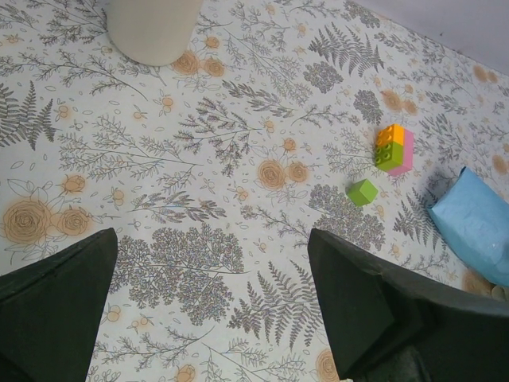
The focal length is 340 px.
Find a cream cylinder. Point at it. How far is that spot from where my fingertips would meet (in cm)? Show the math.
Where the fingertips would meet: pixel (212, 238), depth ~ 14.9 cm
Cream cylinder: pixel (151, 24), depth ~ 34.9 cm
Ahead = object depth - fingertip depth = 34.9 - 14.9 = 20.0 cm
Right of the fingertips ~ -6.5 cm
Down from the fingertips ~ -19.4 cm
Straight-line distance = sqrt(ahead**2 + right**2 + down**2) = sqrt(20.0**2 + (-6.5)**2 + (-19.4)**2) = 28.6 cm
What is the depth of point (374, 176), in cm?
50.3
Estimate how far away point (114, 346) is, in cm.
32.0
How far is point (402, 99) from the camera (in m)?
0.576
